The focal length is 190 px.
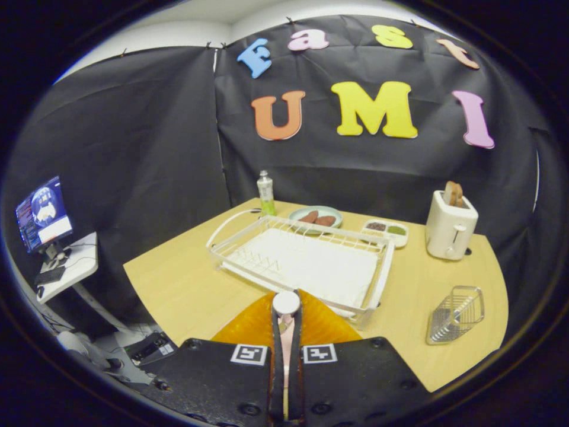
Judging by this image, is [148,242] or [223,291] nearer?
[223,291]

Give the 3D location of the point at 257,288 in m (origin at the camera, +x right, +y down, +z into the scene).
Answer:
(-0.059, 0.186, 0.384)

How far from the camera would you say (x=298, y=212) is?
2.535ft

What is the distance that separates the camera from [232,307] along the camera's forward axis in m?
0.33

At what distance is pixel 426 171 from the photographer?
585 mm

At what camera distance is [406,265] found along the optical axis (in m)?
0.40

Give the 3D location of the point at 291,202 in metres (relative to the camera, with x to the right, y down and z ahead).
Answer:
(0.038, -0.065, 0.992)

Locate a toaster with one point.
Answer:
(451, 226)

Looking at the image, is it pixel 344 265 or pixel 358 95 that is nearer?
pixel 344 265

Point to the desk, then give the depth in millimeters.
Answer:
(182, 290), 373 millimeters

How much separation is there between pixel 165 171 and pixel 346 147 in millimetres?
874

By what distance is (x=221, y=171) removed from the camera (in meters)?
1.05

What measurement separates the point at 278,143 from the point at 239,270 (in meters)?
0.74

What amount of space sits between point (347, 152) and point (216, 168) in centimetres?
71.2

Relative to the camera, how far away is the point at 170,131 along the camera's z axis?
0.76 m

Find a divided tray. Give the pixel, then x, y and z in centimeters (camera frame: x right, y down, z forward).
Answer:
[385, 231], at (33.8, 6.7, 57.4)

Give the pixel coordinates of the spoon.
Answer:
[286,303]

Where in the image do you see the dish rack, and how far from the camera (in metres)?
(306, 261), 0.461 metres

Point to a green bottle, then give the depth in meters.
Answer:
(266, 193), 0.718 meters

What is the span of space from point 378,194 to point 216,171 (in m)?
0.86

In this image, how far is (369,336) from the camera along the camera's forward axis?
0.764 feet

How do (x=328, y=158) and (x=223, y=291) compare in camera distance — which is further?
(x=328, y=158)

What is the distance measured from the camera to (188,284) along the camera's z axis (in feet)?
1.29
